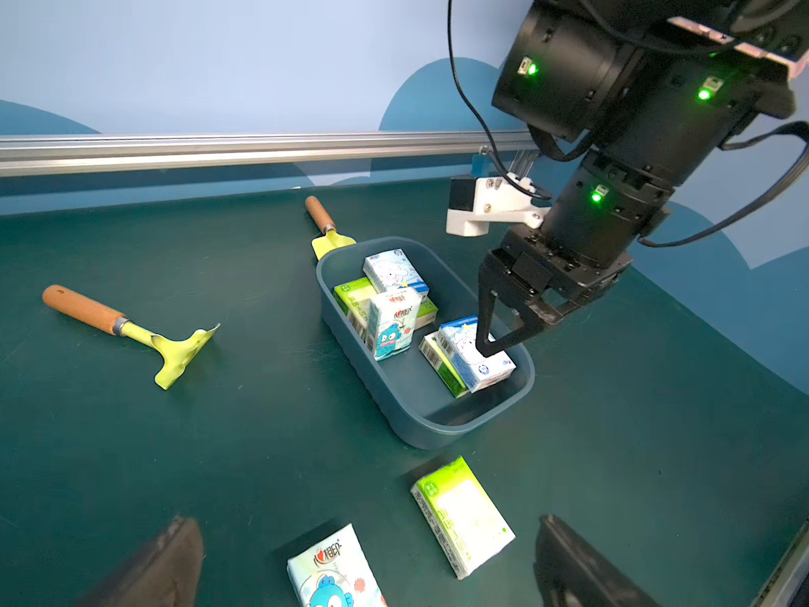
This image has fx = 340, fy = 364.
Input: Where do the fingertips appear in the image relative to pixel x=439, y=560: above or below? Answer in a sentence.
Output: The fingertips appear above pixel x=439, y=560 in the image.
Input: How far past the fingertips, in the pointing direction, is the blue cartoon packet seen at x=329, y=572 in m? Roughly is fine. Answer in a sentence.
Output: The blue cartoon packet seen at x=329, y=572 lies ahead of the gripper tips, along the gripper axis, by 0.07m.
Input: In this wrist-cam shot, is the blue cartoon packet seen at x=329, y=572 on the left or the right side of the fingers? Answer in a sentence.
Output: Relative to my fingers, the blue cartoon packet seen at x=329, y=572 is on my left.
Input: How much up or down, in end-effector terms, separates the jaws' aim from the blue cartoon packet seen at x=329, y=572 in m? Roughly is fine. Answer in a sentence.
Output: The vertical component of the blue cartoon packet seen at x=329, y=572's offset from the gripper axis, in the wrist image, is 0.16m down.
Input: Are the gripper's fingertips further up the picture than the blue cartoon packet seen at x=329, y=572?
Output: Yes.
